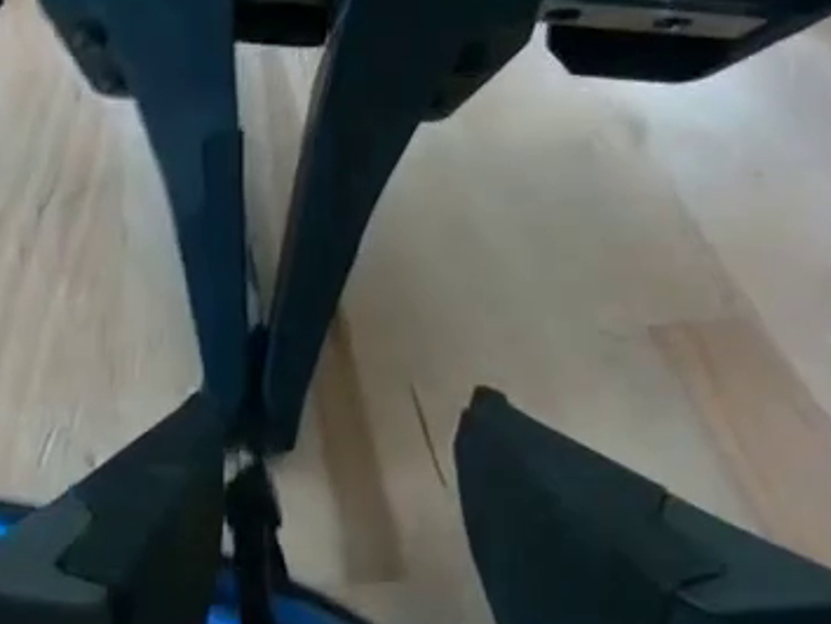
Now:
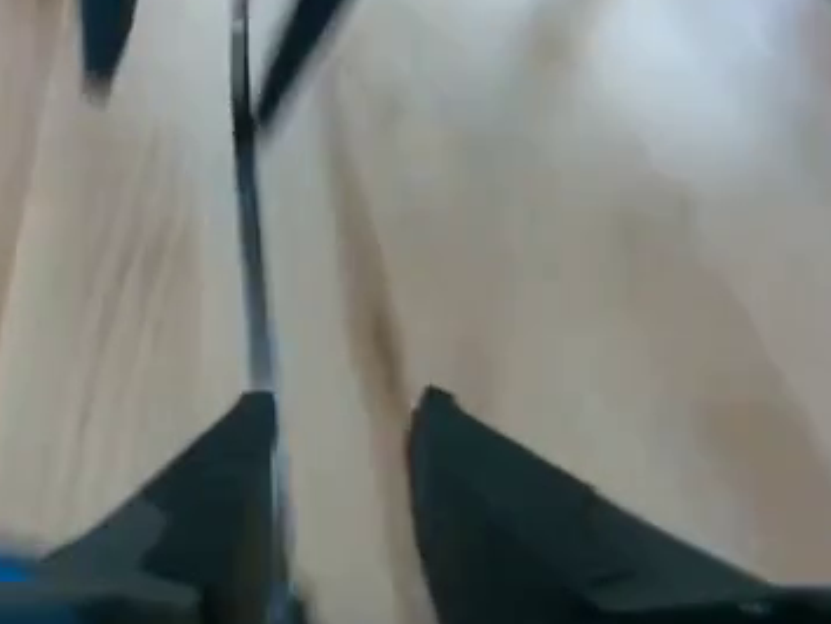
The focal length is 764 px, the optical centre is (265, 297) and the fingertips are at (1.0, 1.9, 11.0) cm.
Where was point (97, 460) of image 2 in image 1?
[3, 422]
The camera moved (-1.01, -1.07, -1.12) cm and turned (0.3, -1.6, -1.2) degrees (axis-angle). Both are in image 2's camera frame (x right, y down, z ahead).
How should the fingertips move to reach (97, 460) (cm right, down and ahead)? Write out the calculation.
Same point in image 1: (3, 422)
Lens distortion: small
With the camera's turn undone = (3, 422) rotated by (-0.3, 1.6, 1.2) degrees = (24, 420)
Parallax in x = 24 − 97 = -73 px
Pixels from centre = 24 − 265 = -241 px
Depth = (focal length × move right − pixels from centre × move ahead) / parallax = (764 × (-1.01) − (-241) × (-1.12)) / (-73) = (-771.64 − 269.92) / (-73) = -1041.56 / (-73) = 14.3 cm
Right of the camera = (x − centre x) × depth / focal length = (97 − 265) × 14.3 / 764 = -3.1 cm
Down from the camera = (y − centre y) × depth / focal length = (460 − 297) × 14.3 / 764 = 3.1 cm
Offset = (right, down, depth) − fingertips = (-3.1, 3.1, 14.3) − (1.0, 1.9, 11.0) = (-4.1, 1.2, 3.3) cm
Between the fingers? no
